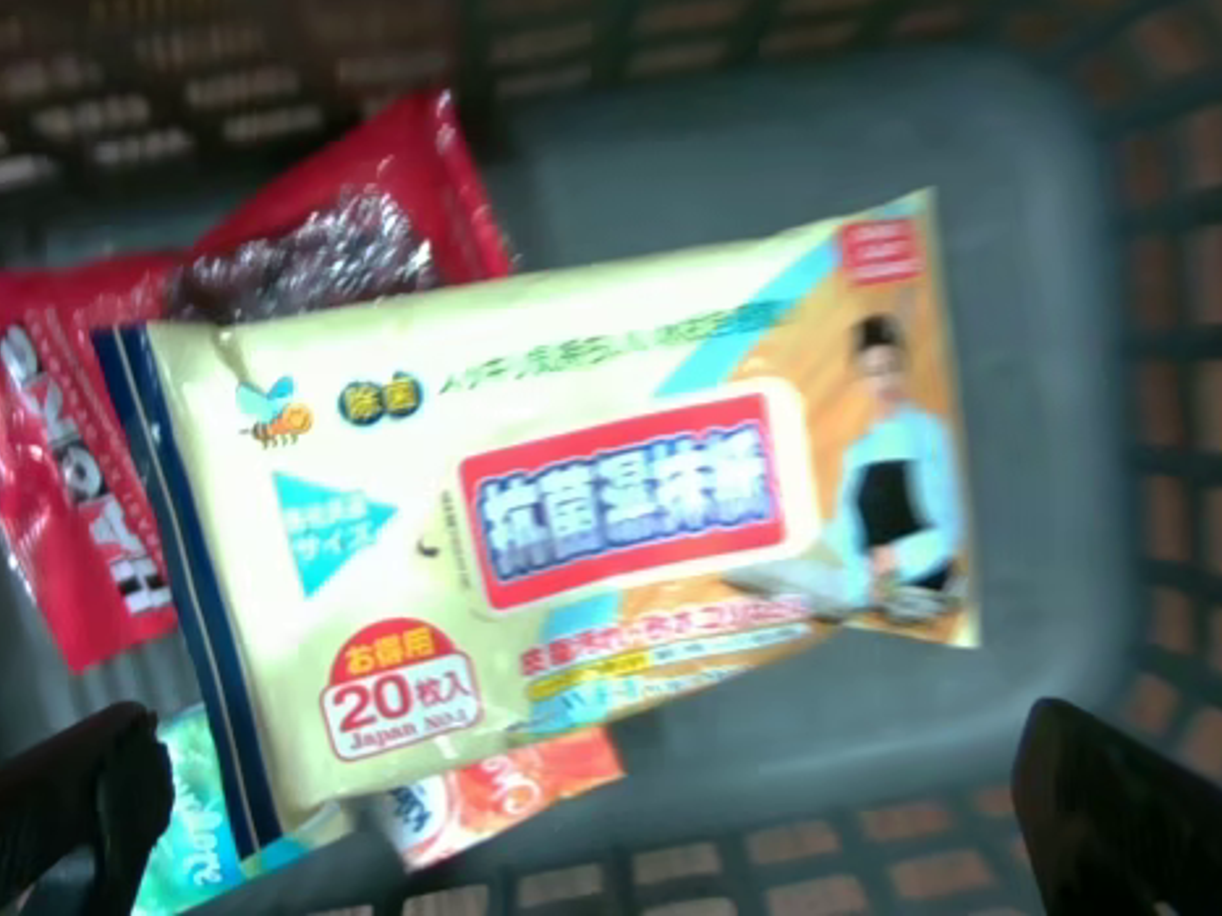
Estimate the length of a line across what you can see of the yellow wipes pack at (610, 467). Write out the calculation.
Actual size ≈ 21.6 cm
Edge pixels: (176, 592), (948, 370)
Size in pixels = √((948 − 176)² + (592 − 370)²) = 803 px
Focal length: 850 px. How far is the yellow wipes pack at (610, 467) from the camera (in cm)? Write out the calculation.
Depth = focal length × actual size ÷ size in pixels = 850 × 21.6 ÷ 803 = 22.9 cm
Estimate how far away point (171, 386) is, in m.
0.206
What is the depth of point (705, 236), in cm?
25.8
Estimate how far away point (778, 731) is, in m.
0.278
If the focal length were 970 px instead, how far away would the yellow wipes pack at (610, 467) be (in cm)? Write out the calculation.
Depth = focal length × actual size ÷ size in pixels = 970 × 21.6 ÷ 803 = 26.1 cm
